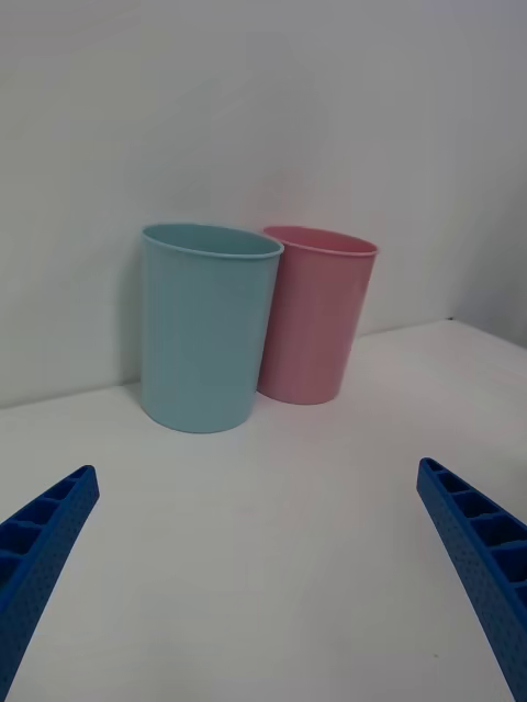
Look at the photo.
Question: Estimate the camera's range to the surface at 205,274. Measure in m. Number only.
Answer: 0.432

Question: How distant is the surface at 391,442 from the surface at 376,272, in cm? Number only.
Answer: 38.8

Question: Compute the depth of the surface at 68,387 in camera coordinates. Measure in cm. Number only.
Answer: 54.2

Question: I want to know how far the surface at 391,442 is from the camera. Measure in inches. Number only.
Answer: 21.8

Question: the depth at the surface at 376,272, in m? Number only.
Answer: 0.828

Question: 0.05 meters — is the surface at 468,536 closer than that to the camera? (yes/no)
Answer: No.

